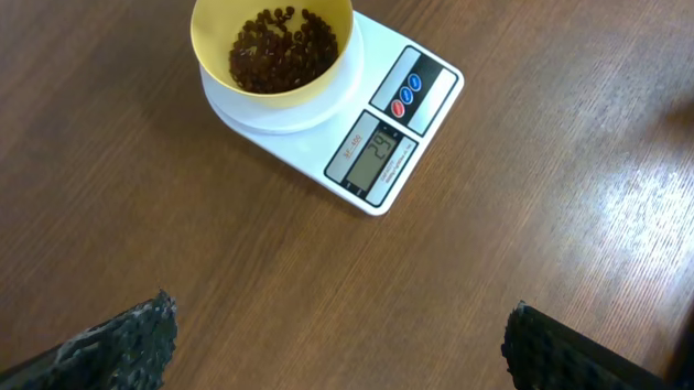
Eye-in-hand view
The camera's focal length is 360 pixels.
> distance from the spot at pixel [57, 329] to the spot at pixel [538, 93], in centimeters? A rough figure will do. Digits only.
47
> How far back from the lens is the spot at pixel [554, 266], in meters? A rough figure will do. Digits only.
0.30
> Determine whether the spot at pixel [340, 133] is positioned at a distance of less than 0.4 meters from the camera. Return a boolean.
true
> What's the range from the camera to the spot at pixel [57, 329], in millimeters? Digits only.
303
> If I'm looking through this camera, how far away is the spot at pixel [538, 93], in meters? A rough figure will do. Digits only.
0.33
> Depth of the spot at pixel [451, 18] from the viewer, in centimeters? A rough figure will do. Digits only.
35
